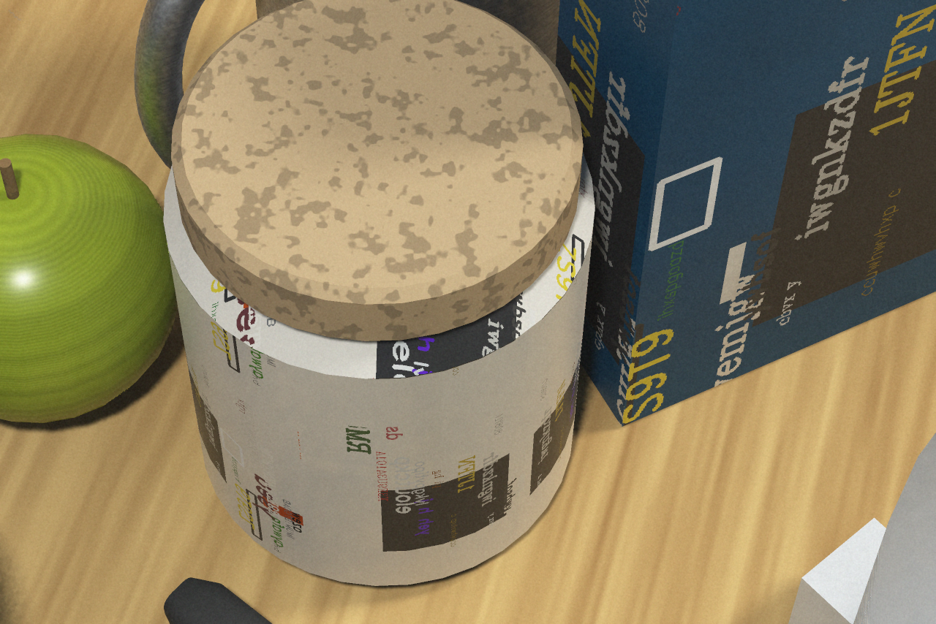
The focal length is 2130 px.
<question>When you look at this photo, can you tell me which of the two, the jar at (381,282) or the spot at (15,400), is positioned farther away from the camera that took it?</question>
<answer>the spot at (15,400)</answer>
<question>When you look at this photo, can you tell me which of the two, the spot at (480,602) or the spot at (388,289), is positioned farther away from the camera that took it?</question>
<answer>the spot at (480,602)</answer>
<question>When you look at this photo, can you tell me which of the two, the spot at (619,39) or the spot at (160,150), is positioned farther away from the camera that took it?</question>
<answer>the spot at (160,150)</answer>
